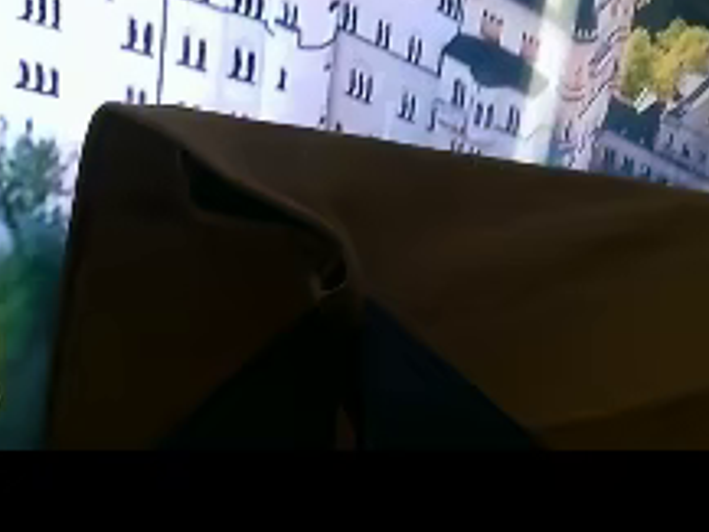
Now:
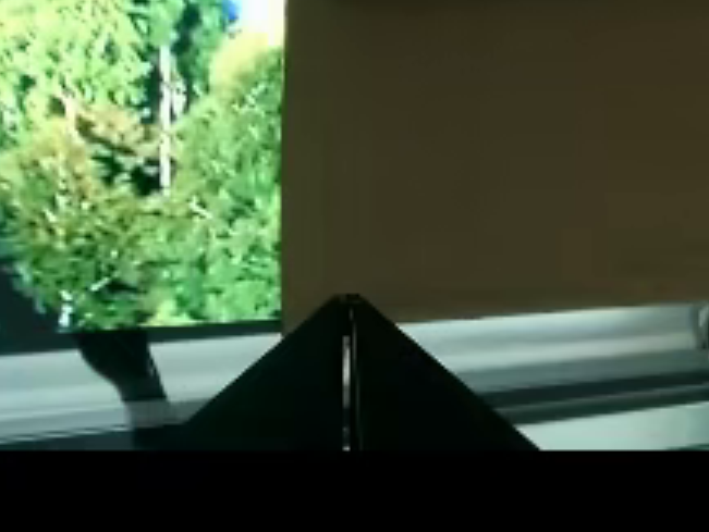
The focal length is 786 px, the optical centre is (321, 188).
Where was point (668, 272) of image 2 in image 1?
out of view
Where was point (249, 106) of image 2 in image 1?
out of view
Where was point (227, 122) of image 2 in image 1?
out of view
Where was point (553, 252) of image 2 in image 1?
out of view
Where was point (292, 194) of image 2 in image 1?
out of view
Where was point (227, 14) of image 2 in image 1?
out of view
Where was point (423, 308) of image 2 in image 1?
out of view
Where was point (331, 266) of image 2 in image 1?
out of view
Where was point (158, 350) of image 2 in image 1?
out of view
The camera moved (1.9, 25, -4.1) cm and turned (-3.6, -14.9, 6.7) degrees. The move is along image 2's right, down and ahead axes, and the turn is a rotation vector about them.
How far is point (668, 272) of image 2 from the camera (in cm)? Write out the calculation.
Match in image 1: out of view, so can't triangulate
Estimated depth: about 38.5 cm
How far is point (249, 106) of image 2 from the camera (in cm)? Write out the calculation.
Match in image 1: out of view, so can't triangulate
Estimated depth: about 32.5 cm
